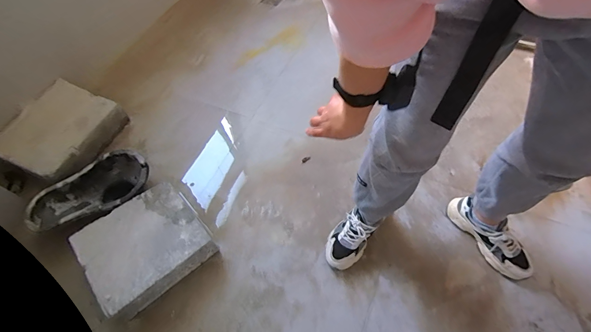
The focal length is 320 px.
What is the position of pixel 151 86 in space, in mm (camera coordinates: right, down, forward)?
(-606, -333, 1327)

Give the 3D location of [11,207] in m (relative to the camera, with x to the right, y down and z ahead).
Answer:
(-0.990, 0.144, 1.099)

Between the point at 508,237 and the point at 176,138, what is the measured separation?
111.2cm

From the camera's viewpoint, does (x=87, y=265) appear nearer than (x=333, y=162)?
Yes

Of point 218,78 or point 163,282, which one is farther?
point 218,78

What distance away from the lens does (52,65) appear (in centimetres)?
147.6

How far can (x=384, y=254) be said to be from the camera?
0.910 m

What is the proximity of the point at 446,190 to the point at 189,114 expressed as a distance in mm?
982

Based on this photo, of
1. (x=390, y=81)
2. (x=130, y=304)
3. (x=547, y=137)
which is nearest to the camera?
(x=390, y=81)

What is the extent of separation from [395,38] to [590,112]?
15.38 inches

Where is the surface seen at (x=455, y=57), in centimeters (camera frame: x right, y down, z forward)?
(21.0, -14.3, 41.5)

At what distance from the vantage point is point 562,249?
0.913m

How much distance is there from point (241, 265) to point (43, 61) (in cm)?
134.7

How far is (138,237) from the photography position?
2.834 ft

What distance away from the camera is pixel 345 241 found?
34.52 inches

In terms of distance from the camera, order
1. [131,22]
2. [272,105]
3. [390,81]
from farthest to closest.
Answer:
[131,22], [272,105], [390,81]

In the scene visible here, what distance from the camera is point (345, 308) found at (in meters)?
0.847

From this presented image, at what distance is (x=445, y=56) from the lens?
1.377ft

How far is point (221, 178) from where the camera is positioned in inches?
41.37

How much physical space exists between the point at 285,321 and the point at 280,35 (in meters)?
1.210

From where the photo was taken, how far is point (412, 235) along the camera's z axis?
0.943 meters

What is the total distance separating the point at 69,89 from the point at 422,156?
4.232ft

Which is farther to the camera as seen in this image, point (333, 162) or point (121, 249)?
point (333, 162)
